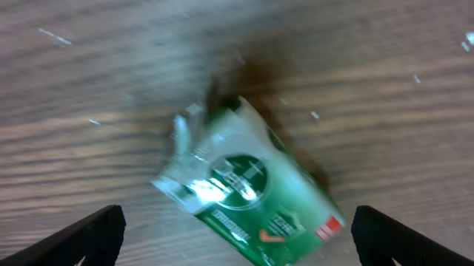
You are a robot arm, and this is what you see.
The left-right offset of the green soap bar with respect to the end effector is 6 mm to the right.
The vertical component of the green soap bar's offset from the gripper axis, in the wrist image, is 5 mm up.
